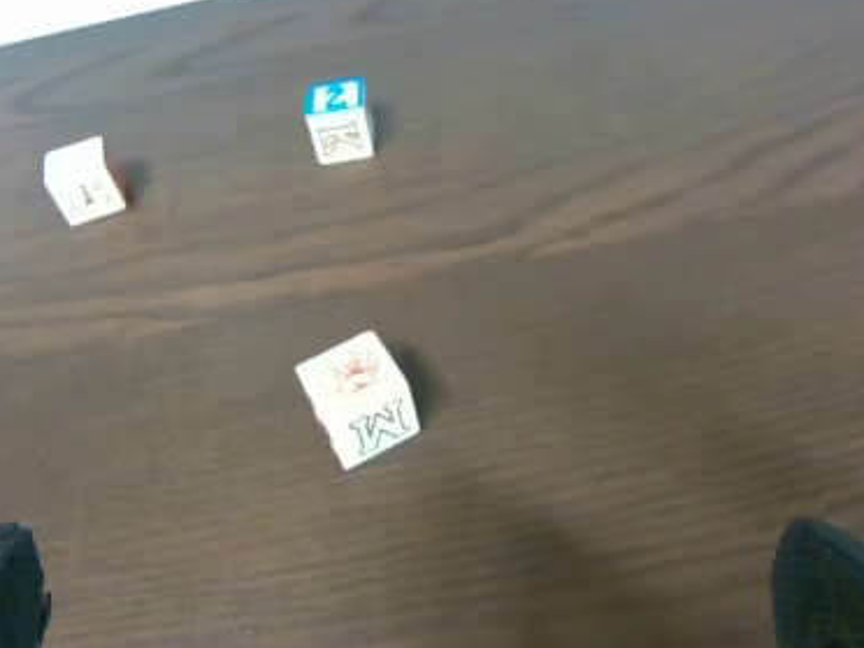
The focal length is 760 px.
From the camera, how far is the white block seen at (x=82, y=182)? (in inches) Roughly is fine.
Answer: 15
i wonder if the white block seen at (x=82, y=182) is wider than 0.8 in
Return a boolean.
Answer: True
